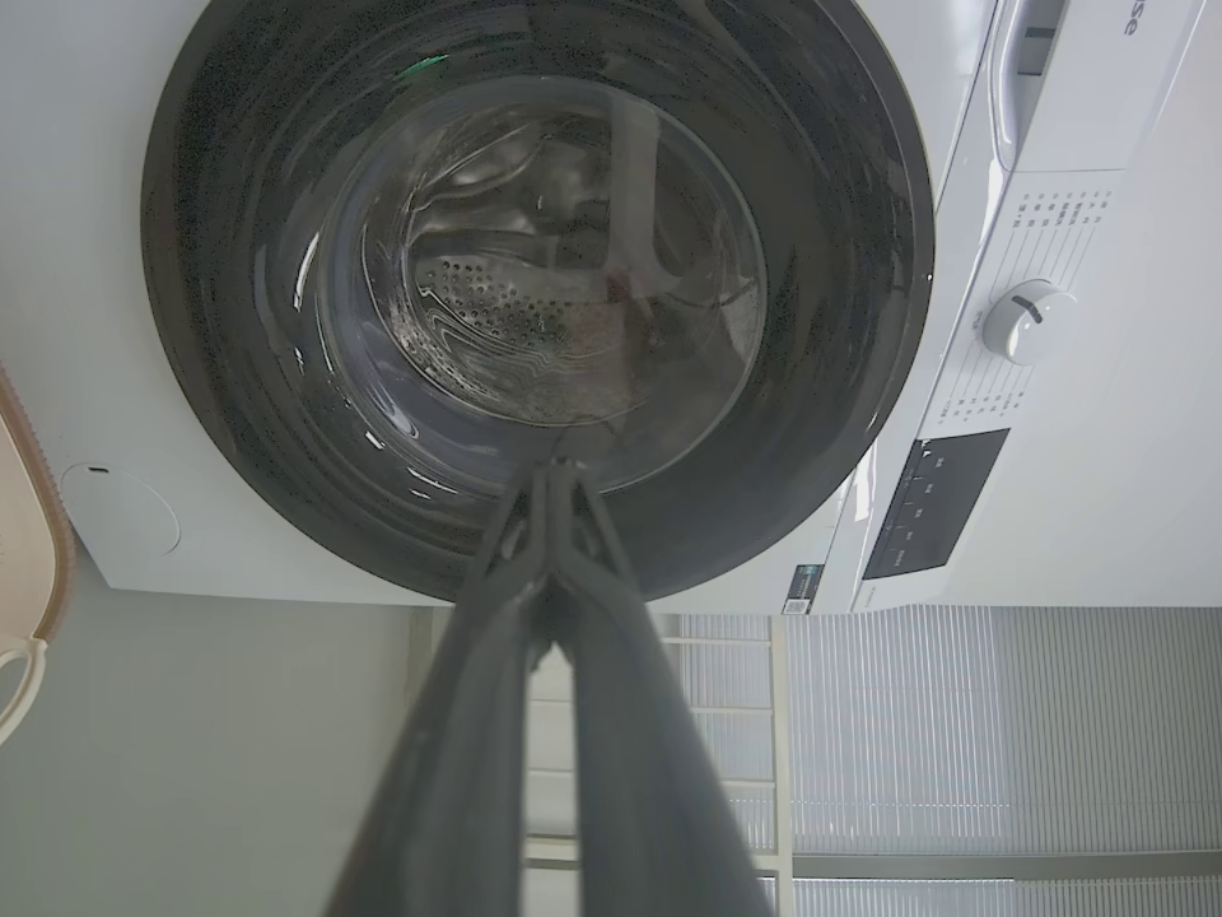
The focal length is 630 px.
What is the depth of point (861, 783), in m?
2.119
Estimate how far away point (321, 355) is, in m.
0.463
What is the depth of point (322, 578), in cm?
61.0
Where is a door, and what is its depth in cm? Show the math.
Pixel: (237, 317)
Edges: (150, 300), (926, 300)
Size in pixels = 926 − 150 = 776 px
True size ≈ 50.6 cm
Depth = focal length × true size ÷ size in pixels = 630 × 50.6 ÷ 776 = 41.1 cm
